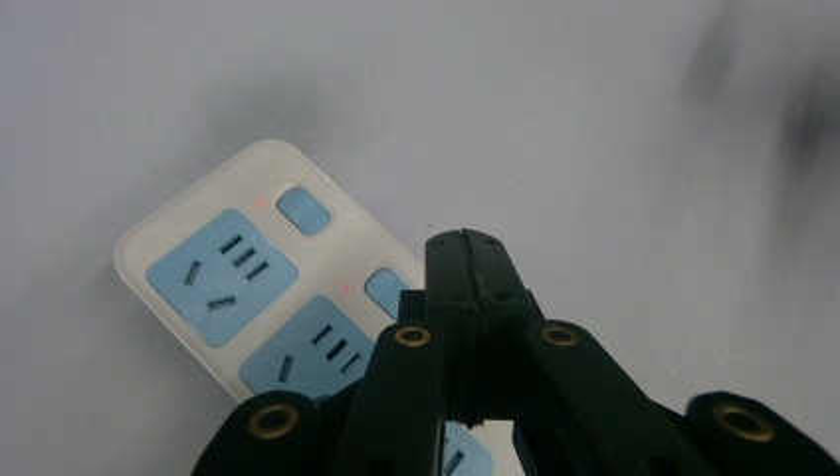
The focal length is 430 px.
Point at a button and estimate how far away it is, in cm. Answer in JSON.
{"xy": [383, 286], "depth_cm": 14.3}
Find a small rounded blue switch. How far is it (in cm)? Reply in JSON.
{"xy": [302, 209], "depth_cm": 14.9}
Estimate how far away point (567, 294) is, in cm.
18.5
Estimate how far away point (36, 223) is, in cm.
15.7
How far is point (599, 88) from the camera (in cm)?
23.8
